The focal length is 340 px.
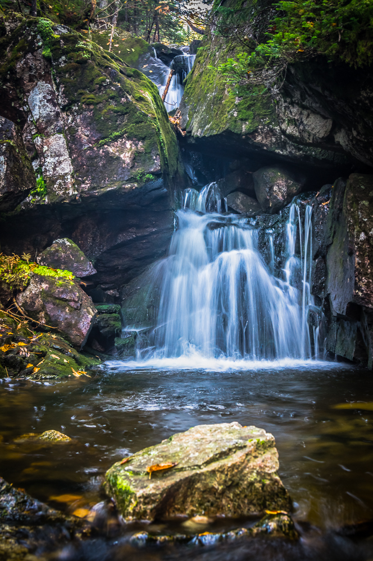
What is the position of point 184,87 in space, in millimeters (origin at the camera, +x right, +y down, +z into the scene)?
(-80, -7843, 13836)

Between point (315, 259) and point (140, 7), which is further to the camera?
point (140, 7)

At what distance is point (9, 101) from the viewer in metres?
8.95

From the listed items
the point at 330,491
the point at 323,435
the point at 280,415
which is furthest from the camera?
the point at 280,415

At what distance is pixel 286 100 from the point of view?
7445 mm

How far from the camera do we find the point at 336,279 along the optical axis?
7.41 meters

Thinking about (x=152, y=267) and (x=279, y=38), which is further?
(x=152, y=267)

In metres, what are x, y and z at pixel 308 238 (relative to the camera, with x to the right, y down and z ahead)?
(3.35, -1.15, 9.35)

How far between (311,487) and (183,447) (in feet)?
3.32

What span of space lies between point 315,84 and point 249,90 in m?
3.60

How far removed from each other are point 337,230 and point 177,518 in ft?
23.5

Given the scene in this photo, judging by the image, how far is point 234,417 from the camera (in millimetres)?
4172

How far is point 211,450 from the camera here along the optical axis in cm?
237

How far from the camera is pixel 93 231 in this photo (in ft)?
34.3

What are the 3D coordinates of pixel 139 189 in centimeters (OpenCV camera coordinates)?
(-130, -251, 938)

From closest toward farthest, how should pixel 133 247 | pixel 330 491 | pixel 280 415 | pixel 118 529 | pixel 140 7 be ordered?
1. pixel 118 529
2. pixel 330 491
3. pixel 280 415
4. pixel 133 247
5. pixel 140 7

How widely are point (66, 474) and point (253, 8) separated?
10106mm

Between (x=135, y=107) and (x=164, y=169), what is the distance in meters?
1.89

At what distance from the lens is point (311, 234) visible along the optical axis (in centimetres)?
930

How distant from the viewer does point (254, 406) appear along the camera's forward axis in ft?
15.2

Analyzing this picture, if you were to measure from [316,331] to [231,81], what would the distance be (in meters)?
6.17

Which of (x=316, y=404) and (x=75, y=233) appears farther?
(x=75, y=233)

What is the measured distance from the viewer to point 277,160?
34.1 feet
